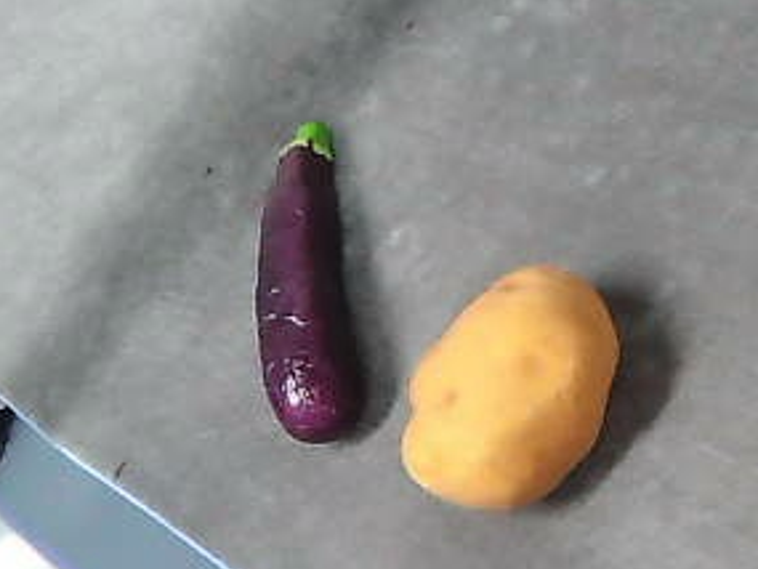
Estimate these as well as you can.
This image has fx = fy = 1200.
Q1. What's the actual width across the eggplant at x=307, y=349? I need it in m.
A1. Around 0.035m

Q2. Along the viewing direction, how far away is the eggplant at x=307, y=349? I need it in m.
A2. Around 0.472m

